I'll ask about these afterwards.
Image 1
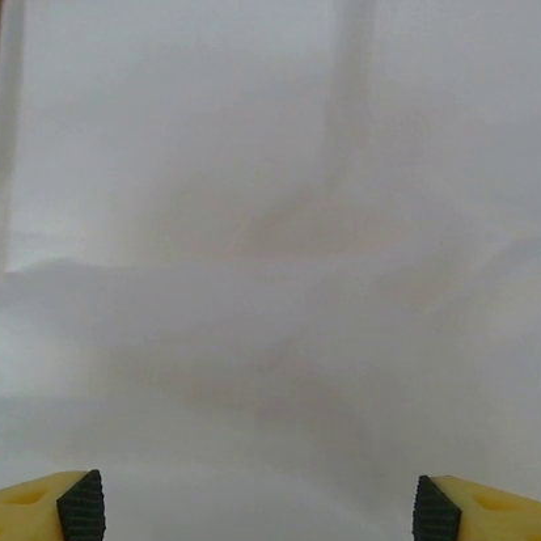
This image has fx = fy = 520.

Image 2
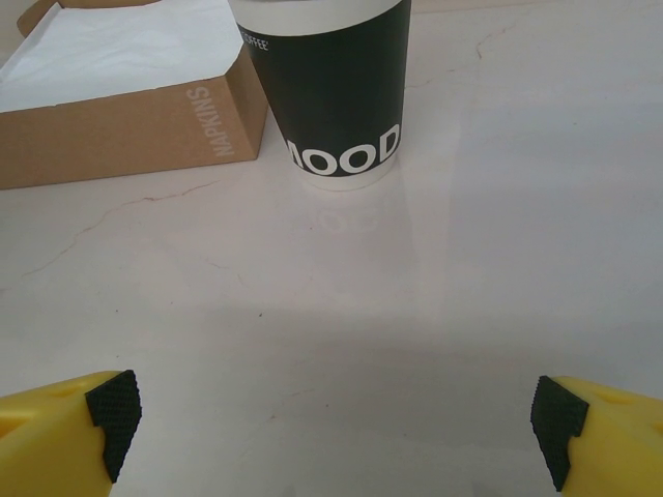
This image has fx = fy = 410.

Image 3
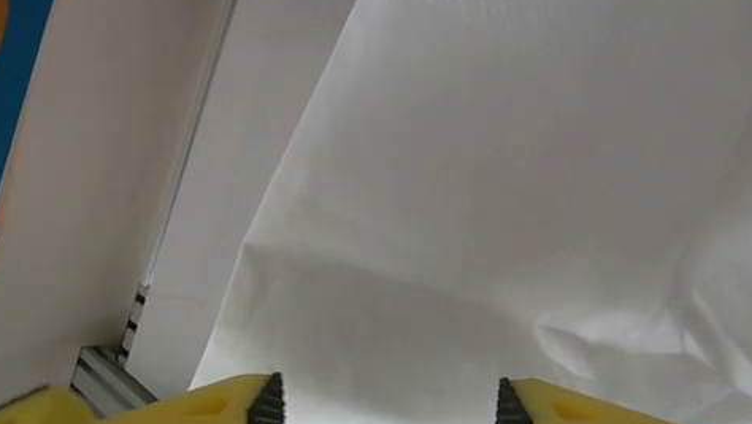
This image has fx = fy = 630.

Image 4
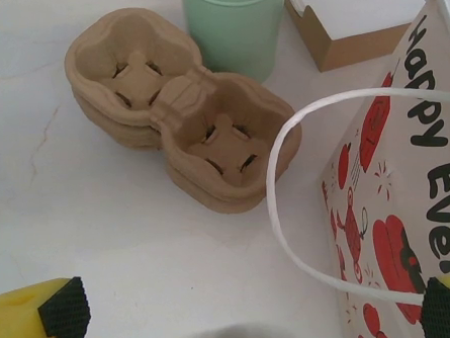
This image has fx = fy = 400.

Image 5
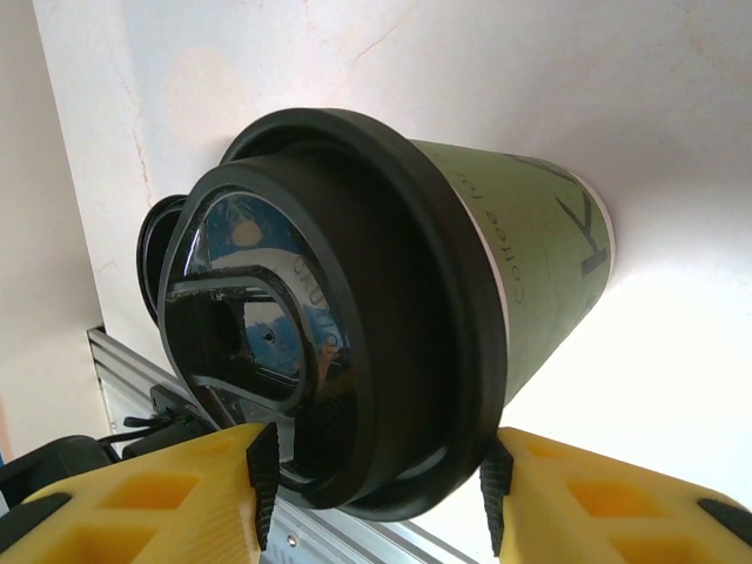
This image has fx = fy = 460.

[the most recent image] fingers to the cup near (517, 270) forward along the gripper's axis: 0.5 inches.
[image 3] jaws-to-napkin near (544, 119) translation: Right 1.1 inches; up 1.2 inches; forward 1.6 inches.
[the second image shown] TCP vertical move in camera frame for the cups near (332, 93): Up.
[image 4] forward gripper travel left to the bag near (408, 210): 3.5 inches.
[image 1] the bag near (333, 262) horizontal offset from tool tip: Right 0.7 inches.
